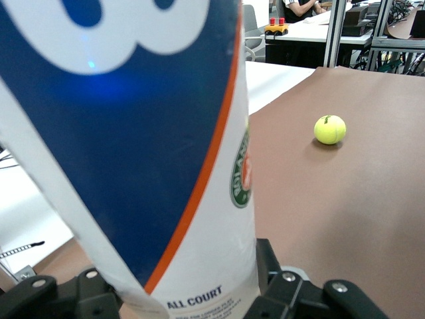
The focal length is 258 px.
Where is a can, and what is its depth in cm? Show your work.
Pixel: (152, 153)
Edge pixels: (16, 159), (249, 159)
Apparent size = 249 - 16 = 233 px
Physical size ≈ 6.9 cm
Distance from the camera = focal length * physical size / apparent size = 258 * 6.9 / 233 = 7.6 cm
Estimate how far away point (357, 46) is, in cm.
155.9
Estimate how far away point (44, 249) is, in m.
0.439
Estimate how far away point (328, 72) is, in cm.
106.2
